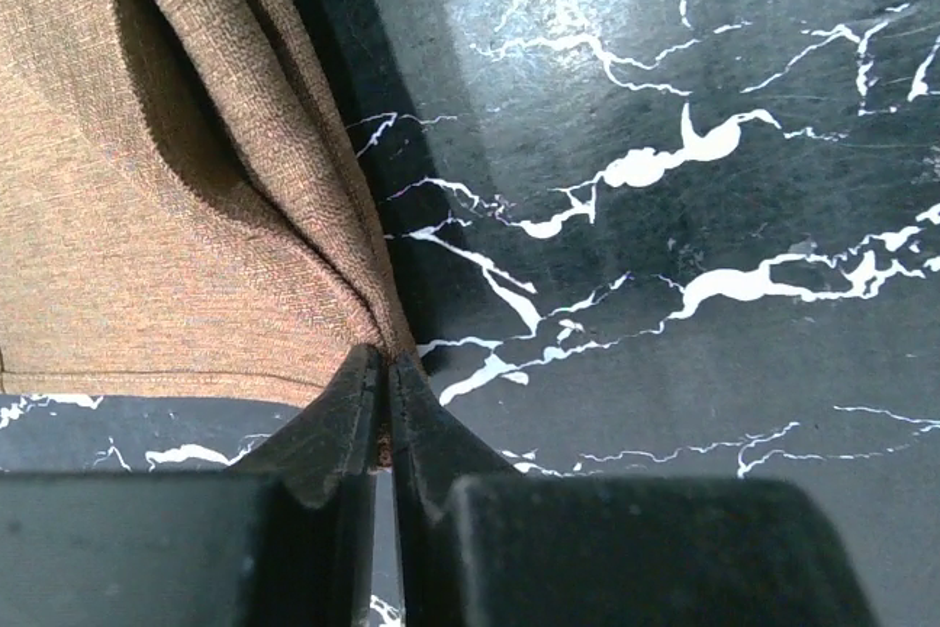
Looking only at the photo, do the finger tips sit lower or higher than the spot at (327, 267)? The finger tips are lower in the photo.
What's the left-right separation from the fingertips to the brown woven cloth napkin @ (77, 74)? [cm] It's 7.8 centimetres left.
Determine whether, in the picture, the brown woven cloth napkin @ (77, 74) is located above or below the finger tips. In the picture, the brown woven cloth napkin @ (77, 74) is above the finger tips.
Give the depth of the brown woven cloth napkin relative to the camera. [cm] 15.8 centimetres from the camera.
